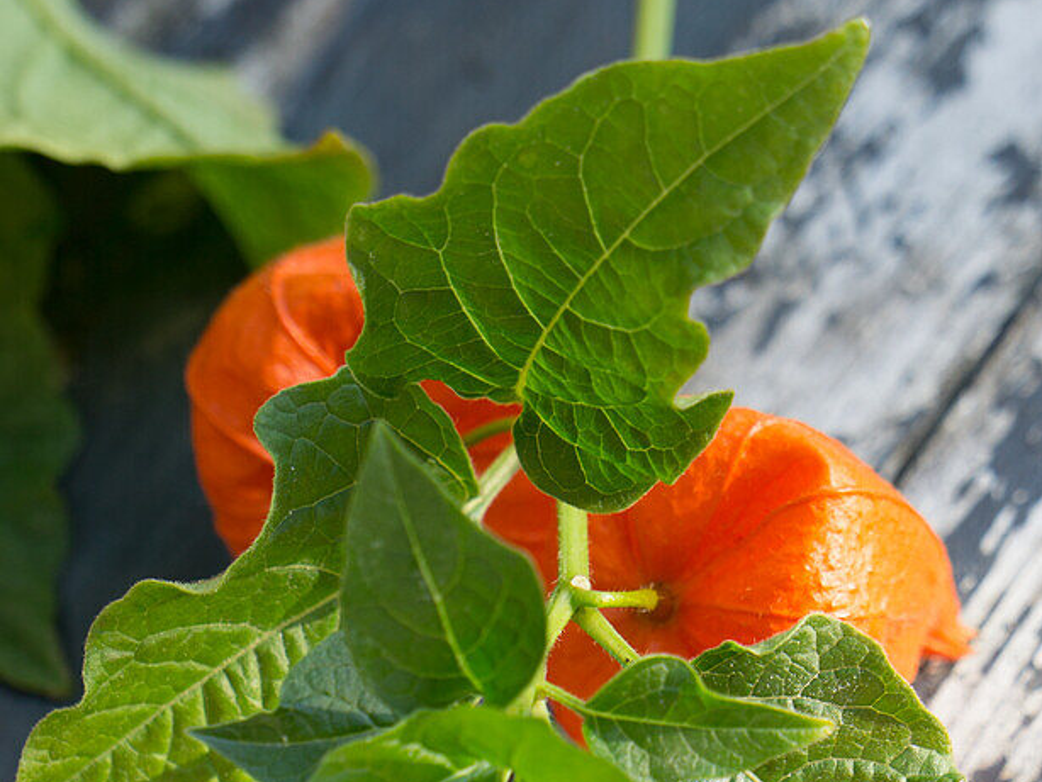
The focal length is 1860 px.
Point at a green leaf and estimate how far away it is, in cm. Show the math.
Location: (598, 255)
Endpoints: (457, 389), (856, 22)
Span in the image = sqrt((856 - 457)^2 + (389 - 22)^2) = 542 px
True span ≈ 6.0 cm
Depth = focal length * true span / span in the image = 1860 * 6.0 / 542 = 20.6 cm
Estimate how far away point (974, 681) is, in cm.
27.7
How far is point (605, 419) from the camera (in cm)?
21.5
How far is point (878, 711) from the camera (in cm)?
21.7
